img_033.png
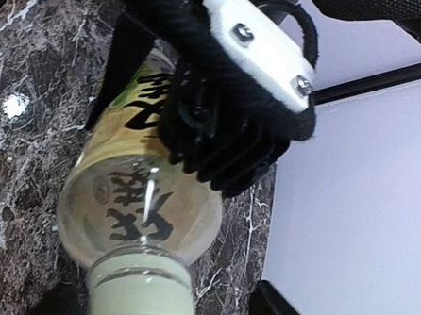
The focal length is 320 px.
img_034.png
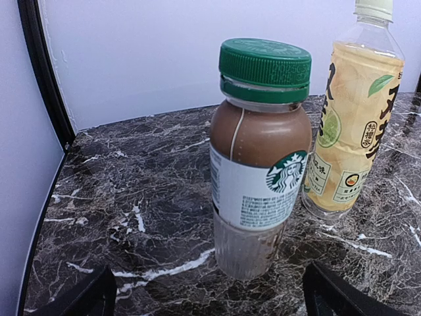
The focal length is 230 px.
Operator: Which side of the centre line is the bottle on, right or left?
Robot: right
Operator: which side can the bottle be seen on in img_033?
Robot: left
